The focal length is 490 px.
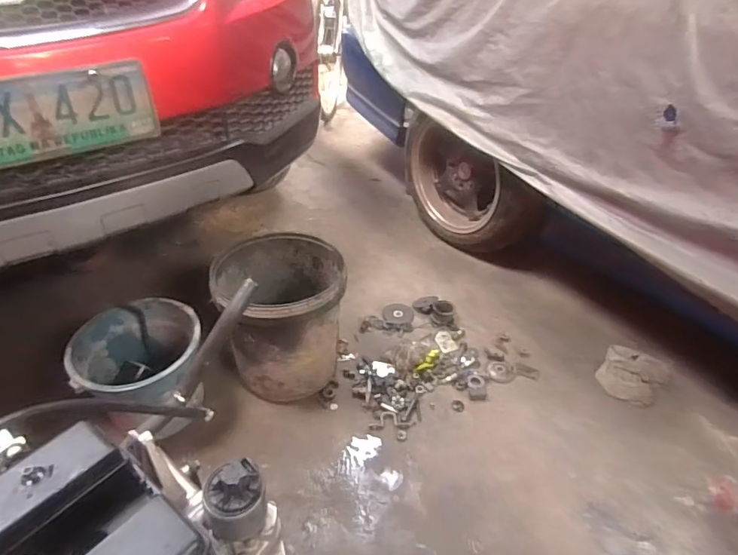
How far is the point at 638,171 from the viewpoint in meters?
1.166

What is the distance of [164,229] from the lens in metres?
1.639

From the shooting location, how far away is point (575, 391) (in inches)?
48.63

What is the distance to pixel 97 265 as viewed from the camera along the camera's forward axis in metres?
1.545

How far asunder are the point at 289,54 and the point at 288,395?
87.2 cm

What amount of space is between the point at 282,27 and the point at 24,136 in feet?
2.344

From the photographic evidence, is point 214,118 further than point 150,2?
Yes

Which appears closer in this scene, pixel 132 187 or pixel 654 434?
pixel 132 187

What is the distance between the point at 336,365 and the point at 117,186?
2.173 feet

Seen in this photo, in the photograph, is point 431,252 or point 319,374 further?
point 431,252

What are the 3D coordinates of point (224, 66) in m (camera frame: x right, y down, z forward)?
(-0.329, -0.477, 1.102)

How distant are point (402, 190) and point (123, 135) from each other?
141.4 centimetres

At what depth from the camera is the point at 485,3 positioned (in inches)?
54.67

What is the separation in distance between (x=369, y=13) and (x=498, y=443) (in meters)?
1.549

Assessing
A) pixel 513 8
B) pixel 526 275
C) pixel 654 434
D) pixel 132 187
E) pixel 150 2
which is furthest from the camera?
pixel 526 275

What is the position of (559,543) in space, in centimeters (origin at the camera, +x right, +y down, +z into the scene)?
(38.7, 53.8, 98.6)

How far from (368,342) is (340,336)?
0.082 metres

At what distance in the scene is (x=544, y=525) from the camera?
1029mm

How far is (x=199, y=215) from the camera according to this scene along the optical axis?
75.26 inches

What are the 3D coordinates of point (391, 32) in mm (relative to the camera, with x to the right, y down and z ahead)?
(79, -872, 1730)

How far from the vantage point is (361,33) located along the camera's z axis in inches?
71.61

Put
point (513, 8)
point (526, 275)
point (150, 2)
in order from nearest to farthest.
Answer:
point (150, 2), point (513, 8), point (526, 275)

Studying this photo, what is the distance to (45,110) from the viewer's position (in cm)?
84.4
